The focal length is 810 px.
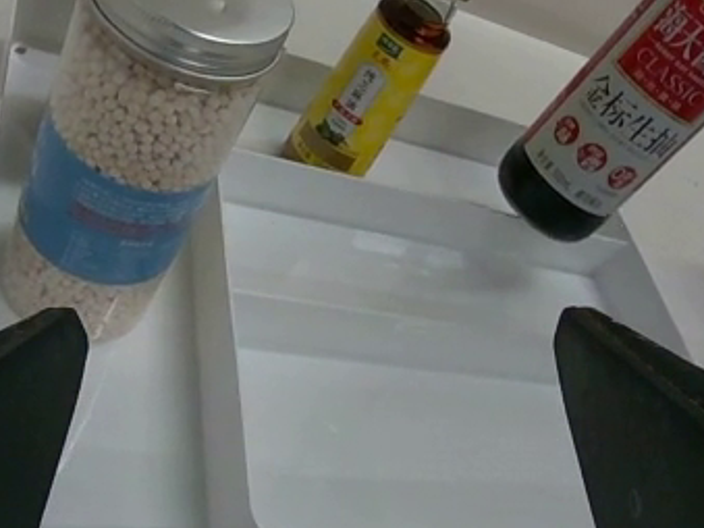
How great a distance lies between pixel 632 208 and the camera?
1.911 ft

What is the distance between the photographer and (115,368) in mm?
307

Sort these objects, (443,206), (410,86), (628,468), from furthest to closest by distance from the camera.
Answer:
(443,206)
(410,86)
(628,468)

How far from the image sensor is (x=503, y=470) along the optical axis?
37.0 cm

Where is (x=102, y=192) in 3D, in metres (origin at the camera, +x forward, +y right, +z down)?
(0.247, -0.076, -0.022)

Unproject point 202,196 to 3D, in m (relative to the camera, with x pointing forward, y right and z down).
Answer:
(0.268, -0.050, -0.023)

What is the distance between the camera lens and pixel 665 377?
10.5 centimetres

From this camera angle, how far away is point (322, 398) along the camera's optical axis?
1.133 ft

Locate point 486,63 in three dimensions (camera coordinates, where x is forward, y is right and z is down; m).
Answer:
(0.617, 0.103, -0.154)

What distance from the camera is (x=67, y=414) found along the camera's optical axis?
143mm

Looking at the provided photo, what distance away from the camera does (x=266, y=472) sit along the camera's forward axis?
1.020ft

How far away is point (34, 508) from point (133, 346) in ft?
0.632

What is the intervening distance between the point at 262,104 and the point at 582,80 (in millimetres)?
170

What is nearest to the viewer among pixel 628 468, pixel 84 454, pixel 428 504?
pixel 628 468

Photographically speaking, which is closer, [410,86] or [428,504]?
[428,504]

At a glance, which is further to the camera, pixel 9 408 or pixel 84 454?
pixel 84 454

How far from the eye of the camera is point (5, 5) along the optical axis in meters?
0.403

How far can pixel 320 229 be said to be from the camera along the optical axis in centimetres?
40.7

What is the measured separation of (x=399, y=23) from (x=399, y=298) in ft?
0.435

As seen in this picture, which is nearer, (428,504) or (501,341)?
(428,504)

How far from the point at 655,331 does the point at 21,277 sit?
1.089ft

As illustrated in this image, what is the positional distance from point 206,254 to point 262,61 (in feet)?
0.424

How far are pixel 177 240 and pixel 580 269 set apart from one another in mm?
289
